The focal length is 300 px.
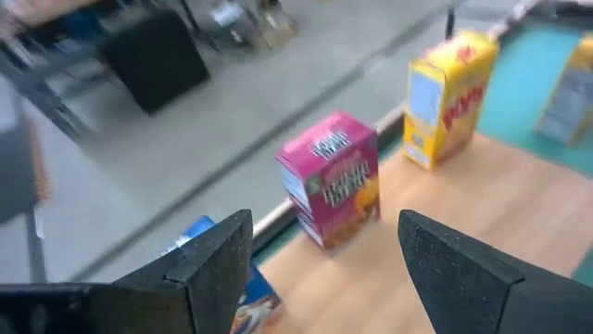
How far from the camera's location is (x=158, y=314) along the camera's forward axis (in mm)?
49

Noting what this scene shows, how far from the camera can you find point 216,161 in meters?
1.79

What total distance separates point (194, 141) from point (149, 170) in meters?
0.33

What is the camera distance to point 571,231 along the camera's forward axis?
0.26 metres

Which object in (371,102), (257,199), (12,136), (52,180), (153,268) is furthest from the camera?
(12,136)

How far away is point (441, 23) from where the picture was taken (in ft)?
7.54

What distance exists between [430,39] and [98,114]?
2.72 m

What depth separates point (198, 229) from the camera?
200mm

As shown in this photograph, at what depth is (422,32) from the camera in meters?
2.27

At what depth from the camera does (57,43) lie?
2297 millimetres

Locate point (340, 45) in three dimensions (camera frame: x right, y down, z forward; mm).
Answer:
(334, -1000, 2418)

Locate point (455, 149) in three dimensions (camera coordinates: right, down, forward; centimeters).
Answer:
(17.5, -2.2, 33.4)

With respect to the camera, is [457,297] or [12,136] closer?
[457,297]

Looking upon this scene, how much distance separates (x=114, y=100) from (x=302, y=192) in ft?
9.69

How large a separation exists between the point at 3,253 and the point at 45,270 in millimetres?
391

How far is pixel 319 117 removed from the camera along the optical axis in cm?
186.1

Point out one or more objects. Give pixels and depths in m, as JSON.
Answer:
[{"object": "pink box", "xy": [334, 181], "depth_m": 0.228}]

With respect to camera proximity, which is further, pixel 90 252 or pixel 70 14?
pixel 70 14
